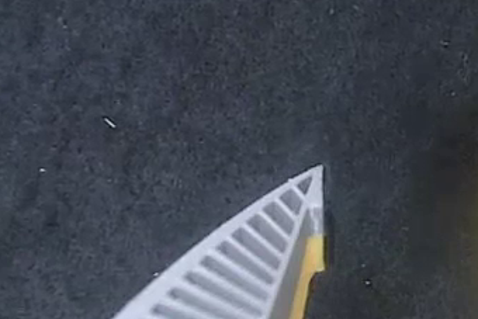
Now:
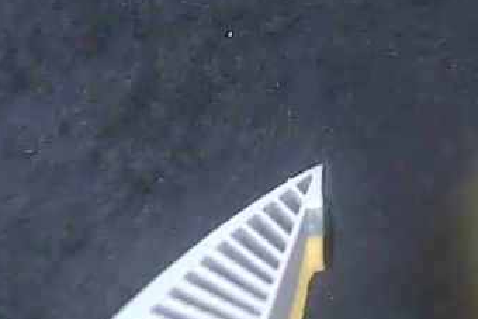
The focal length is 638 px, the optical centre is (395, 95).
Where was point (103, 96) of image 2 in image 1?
out of view
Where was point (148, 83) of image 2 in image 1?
out of view
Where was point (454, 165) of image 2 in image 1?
[254, 10]
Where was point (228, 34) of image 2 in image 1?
out of view
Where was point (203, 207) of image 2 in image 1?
[17, 143]
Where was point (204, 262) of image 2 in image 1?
on the gripper
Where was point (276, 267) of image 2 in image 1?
on the gripper
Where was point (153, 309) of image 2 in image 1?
on the gripper
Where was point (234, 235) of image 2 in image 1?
on the gripper
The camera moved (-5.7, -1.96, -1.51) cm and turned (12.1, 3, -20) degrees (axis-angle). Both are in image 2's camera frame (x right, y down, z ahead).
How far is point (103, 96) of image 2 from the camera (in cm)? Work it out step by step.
Match in image 1: out of view, so can't triangulate
Estimated depth: about 17.0 cm
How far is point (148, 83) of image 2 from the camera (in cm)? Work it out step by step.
Match in image 1: out of view, so can't triangulate
Estimated depth: about 17.1 cm
